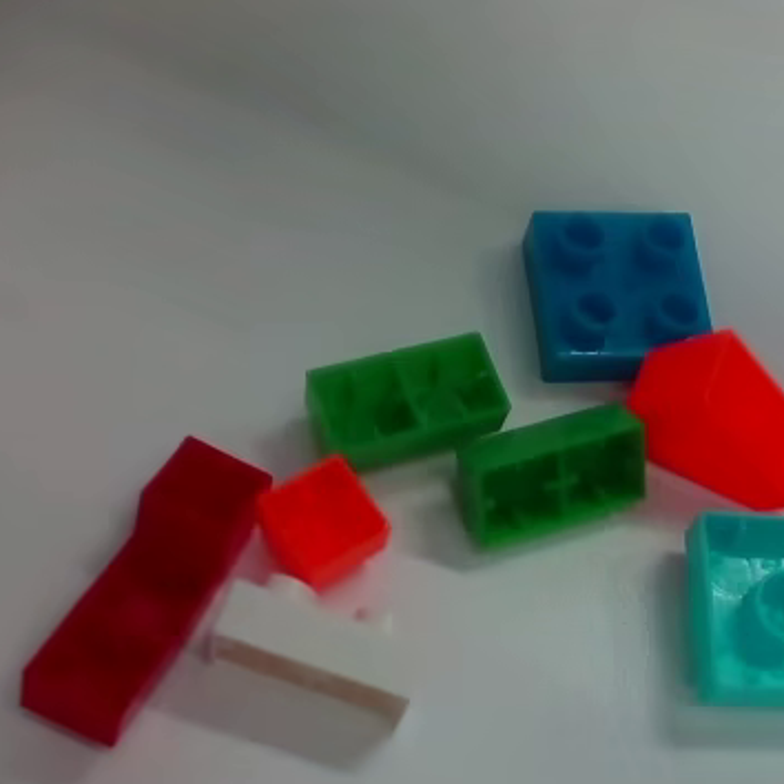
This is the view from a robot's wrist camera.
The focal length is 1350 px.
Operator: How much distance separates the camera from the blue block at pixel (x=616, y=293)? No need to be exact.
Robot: ~10 inches.
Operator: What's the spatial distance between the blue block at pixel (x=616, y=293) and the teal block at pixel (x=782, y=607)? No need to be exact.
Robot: ~3 inches.
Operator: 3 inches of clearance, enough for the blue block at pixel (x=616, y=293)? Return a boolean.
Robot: True
